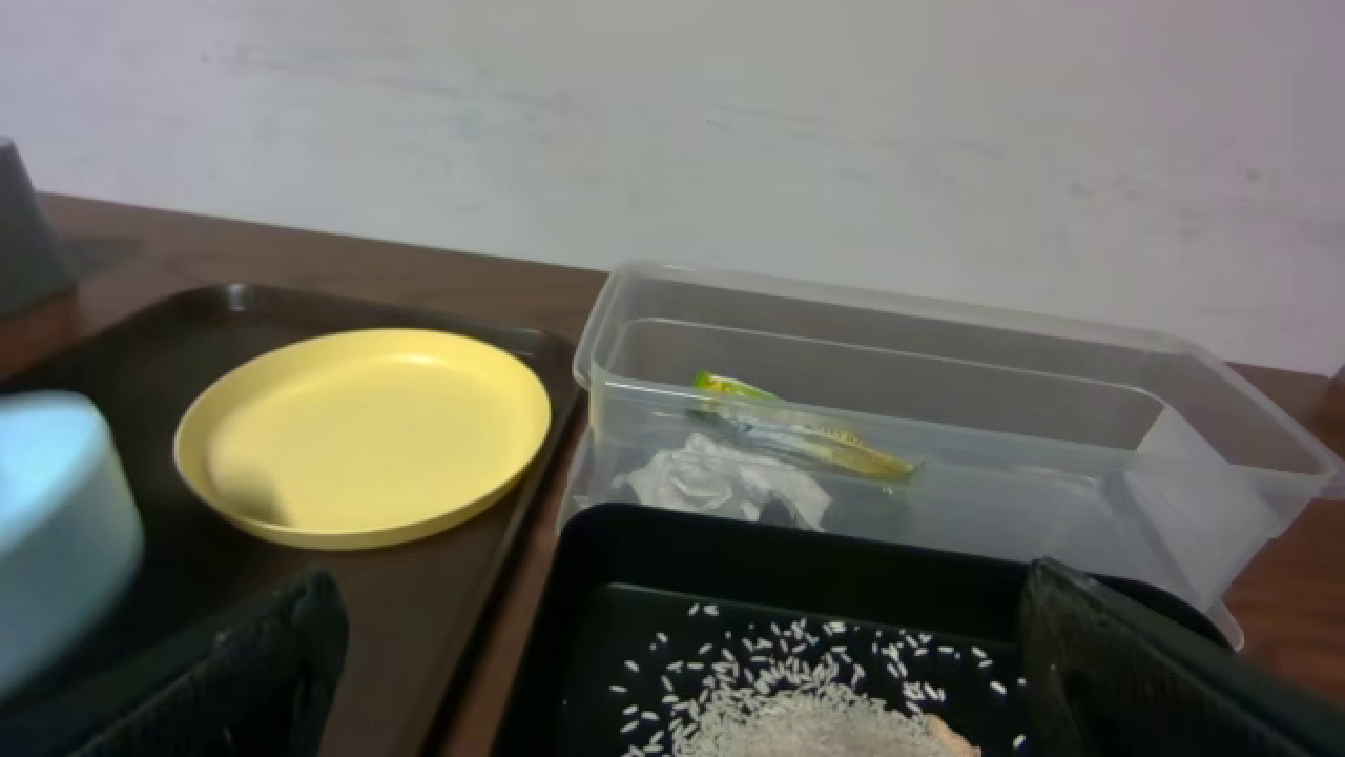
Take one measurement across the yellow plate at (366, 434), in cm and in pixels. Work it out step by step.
Physical size ≈ 18.0 cm
Edge pixels: (177, 439), (543, 439)
Size in the image = 543 - 177 = 366 px
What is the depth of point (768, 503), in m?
0.326
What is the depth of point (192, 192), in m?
0.619
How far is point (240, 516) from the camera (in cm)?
30.4
